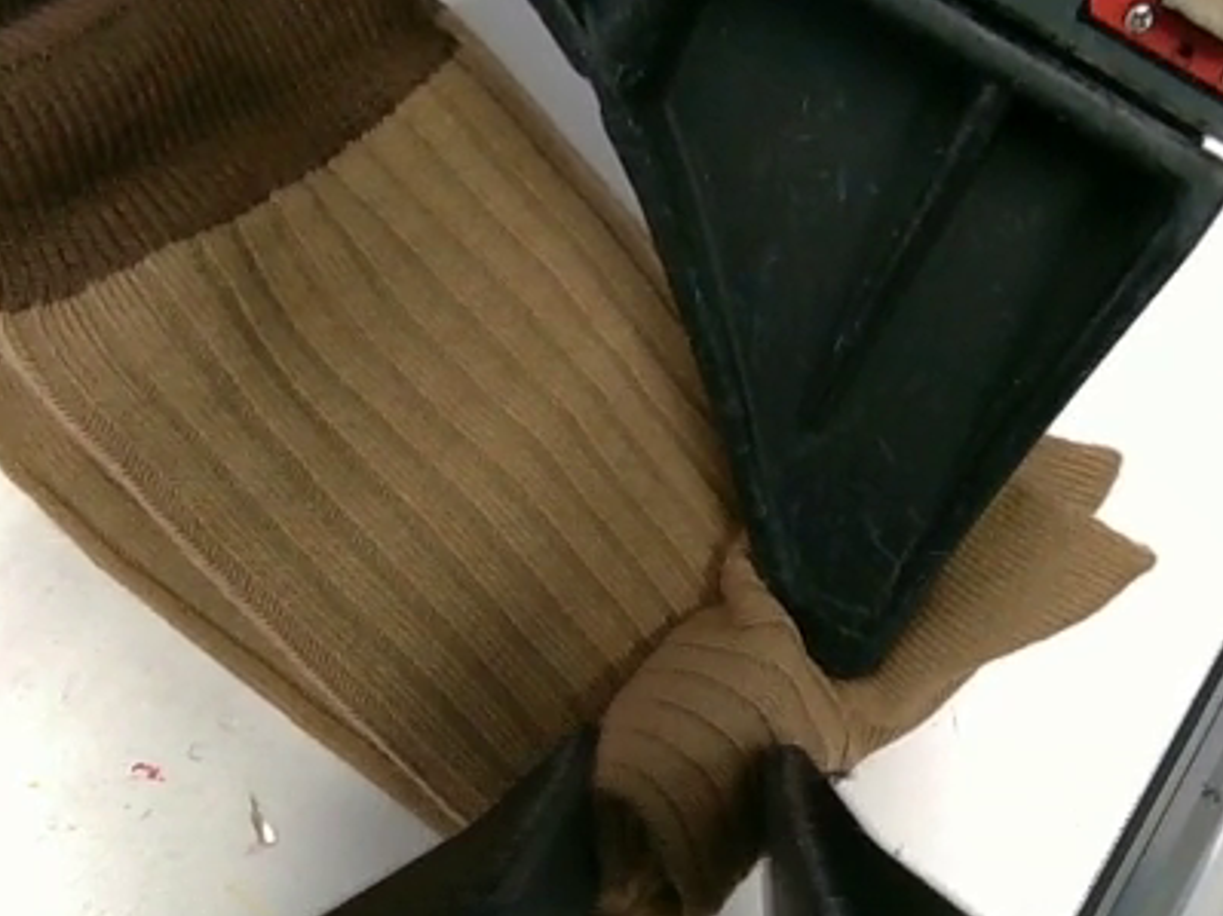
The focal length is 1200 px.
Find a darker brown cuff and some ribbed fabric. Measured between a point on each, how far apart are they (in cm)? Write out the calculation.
Darker brown cuff: at (130, 108), depth ≈ 13.9 cm
Ribbed fabric: at (369, 415), depth ≈ 15.1 cm
Difference in the image plane ≈ 4.2 cm
Depth difference = 15.1 - 13.9 = 1.2 cm
Straight-line distance = √(difference in the image plane² + depth difference²) = √(4.2² + 1.2²) = 4.4 cm
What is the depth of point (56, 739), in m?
0.141
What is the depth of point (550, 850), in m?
0.108
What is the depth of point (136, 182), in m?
0.143
